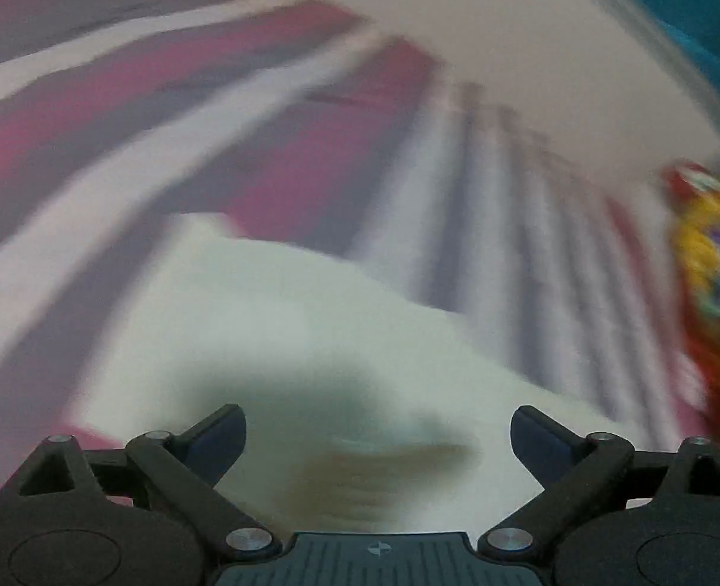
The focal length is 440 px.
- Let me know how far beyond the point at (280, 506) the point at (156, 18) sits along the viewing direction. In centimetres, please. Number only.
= 26.3
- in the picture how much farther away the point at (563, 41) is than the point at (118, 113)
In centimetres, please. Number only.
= 52.8
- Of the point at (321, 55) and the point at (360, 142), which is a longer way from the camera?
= point at (321, 55)
